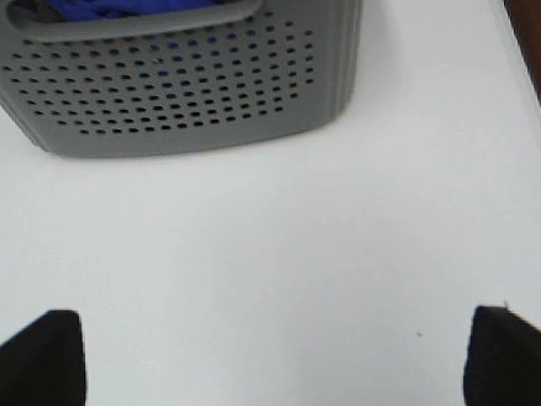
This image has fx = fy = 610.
Prompt: Work out how far point x=256, y=210 is from the camera's viewpoint.
Response: About 39.8 cm

Prompt: i need the depth for point x=364, y=106
Response: About 43.0 cm

Prompt: What's the distance from my viewpoint to the blue cloth at x=124, y=5?
Response: About 30.4 cm

Prompt: please estimate depth for point x=188, y=109
Response: About 37.1 cm

Prompt: Need to know the nearer one: point x=482, y=38 or point x=162, y=79.
Response: Point x=162, y=79

